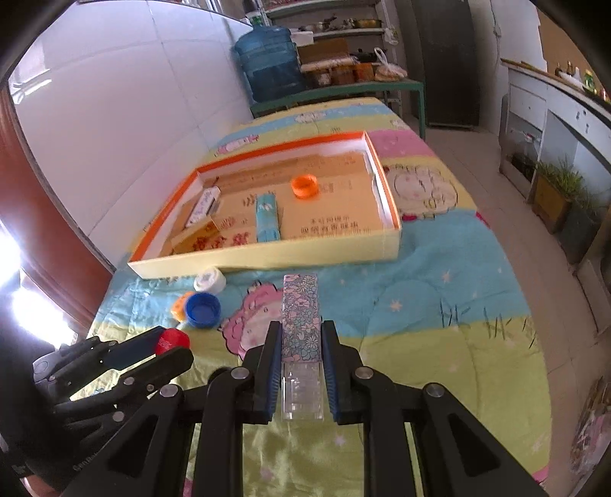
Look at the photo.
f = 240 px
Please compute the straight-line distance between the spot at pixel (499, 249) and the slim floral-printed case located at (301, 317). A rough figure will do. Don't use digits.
nineteen centimetres
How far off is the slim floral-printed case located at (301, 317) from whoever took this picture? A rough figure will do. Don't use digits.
twelve centimetres
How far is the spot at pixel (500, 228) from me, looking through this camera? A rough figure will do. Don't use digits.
seventy-seven centimetres
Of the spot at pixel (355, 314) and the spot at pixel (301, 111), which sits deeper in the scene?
the spot at pixel (301, 111)
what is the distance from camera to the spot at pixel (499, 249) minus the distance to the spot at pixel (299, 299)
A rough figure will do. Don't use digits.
four centimetres
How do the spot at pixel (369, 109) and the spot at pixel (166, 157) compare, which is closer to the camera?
the spot at pixel (166, 157)
